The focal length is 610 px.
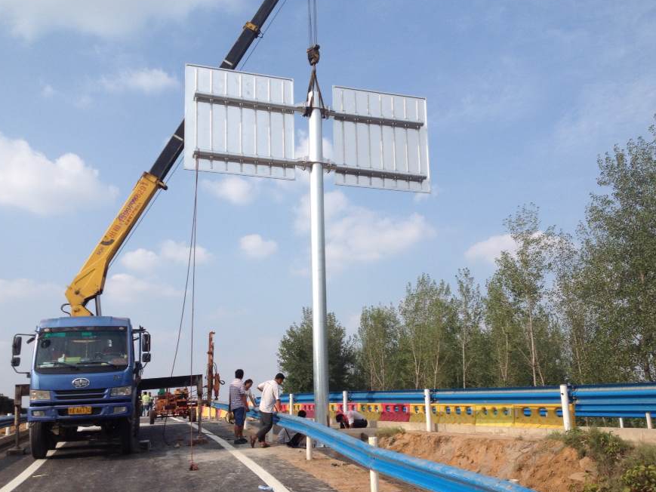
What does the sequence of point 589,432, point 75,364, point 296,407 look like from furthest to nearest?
point 296,407 > point 75,364 > point 589,432

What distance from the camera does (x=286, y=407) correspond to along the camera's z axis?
22.2m

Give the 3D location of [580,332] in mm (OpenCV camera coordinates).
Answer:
(15316, 5245, 37457)

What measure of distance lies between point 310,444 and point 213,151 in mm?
8149

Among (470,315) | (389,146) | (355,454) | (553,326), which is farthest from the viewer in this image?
(470,315)

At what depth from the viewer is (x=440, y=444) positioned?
13377mm

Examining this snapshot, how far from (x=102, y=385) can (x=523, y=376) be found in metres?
41.1

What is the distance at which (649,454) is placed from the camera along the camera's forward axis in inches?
346

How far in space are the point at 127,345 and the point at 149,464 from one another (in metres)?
3.11

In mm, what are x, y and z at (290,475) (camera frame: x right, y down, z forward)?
(-571, 3456, 9268)

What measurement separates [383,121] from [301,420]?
9.80 meters

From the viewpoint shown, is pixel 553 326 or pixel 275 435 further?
pixel 553 326

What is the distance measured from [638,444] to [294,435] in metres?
6.93

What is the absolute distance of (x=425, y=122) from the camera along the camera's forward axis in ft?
60.6

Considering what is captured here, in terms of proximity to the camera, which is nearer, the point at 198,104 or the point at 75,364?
the point at 75,364

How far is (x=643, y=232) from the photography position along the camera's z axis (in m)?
28.3

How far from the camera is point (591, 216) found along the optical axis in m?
31.9

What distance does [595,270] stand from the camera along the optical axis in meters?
31.1

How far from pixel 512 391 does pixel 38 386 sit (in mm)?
9604

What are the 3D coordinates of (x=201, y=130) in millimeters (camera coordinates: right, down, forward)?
(-3312, -3008, 15857)

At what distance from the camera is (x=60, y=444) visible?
15.1m

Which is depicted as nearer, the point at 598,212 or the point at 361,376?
the point at 598,212

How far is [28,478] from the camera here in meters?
9.75
